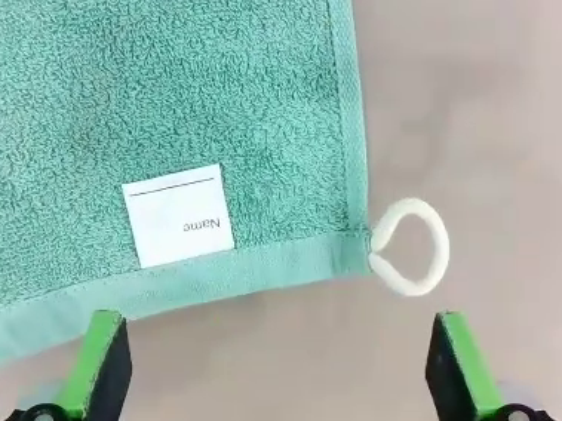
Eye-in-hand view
Q1. Give me the depth of the white name label.
A1. about 17.7 cm

Q2. Can I get the width of the white name label?
A2. about 3.3 cm

